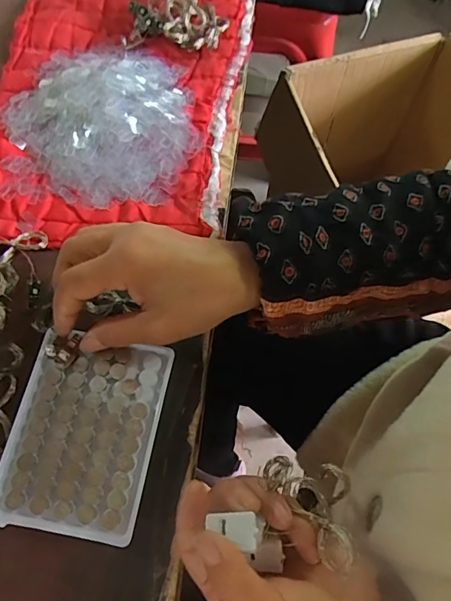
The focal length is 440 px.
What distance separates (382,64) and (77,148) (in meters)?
0.668

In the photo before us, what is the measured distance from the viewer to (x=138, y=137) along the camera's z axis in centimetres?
39.5

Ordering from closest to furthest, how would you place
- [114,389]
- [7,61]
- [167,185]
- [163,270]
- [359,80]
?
[163,270]
[114,389]
[167,185]
[7,61]
[359,80]

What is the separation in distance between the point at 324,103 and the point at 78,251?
710 millimetres

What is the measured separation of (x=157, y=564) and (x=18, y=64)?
45.4cm

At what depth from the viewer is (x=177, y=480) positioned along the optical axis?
11.73 inches

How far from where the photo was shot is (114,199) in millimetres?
378

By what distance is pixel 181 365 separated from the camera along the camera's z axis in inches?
12.74

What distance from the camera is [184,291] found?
0.268 metres

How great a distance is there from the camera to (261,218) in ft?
0.930

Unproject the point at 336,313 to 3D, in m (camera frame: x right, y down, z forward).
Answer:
(0.077, 0.009, 0.309)

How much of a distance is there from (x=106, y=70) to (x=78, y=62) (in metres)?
0.052

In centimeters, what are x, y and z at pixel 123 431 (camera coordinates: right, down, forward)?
(-6.9, 8.9, 29.5)

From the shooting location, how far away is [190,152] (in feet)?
1.325

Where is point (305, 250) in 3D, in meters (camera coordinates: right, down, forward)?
(0.049, -0.030, 0.275)

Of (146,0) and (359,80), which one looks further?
(359,80)

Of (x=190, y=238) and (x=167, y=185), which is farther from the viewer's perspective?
(x=167, y=185)

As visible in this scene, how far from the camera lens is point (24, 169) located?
390mm

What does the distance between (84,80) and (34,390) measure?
28.3 centimetres

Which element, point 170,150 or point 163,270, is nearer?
point 163,270

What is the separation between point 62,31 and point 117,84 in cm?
11.2

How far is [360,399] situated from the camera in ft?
1.423

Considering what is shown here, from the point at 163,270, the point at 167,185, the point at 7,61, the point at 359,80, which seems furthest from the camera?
the point at 359,80
